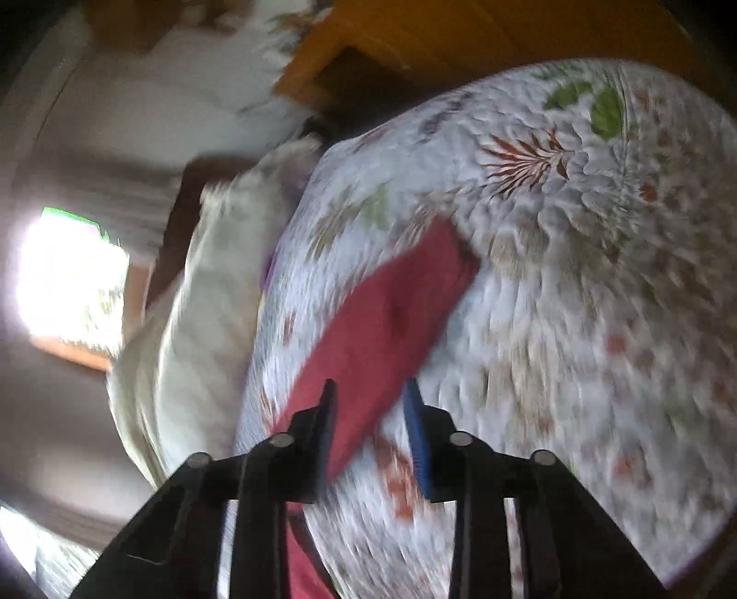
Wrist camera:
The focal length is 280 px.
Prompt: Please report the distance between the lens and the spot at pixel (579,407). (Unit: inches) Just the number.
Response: 4.3

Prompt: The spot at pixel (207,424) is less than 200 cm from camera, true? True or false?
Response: True.

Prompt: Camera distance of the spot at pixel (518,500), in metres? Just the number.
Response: 0.061

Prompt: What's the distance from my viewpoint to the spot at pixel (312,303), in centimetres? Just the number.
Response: 38.0

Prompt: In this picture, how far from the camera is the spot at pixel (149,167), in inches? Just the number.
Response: 51.6

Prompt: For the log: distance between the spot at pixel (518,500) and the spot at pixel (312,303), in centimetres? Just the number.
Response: 34.8

